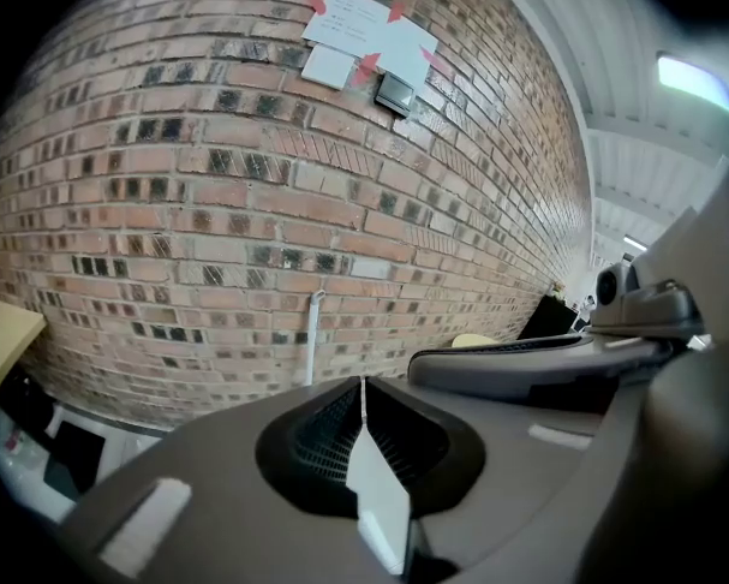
**Question:** Is the camera closer to the surface at (x=284, y=369) than to the surface at (x=478, y=246)? (Y/N)
**Answer:** Y.

**Question:** Tell me the distance from the viewpoint to the handle @ (x=311, y=340). Roughly is fine. Spell it out.
**Answer:** Forty-eight centimetres.

**Question:** Measure the straight-line distance from the surface at (x=330, y=130) to the handle @ (x=311, y=340). Roughly is fine. Spell it out.
**Answer:** Fifty-one centimetres.

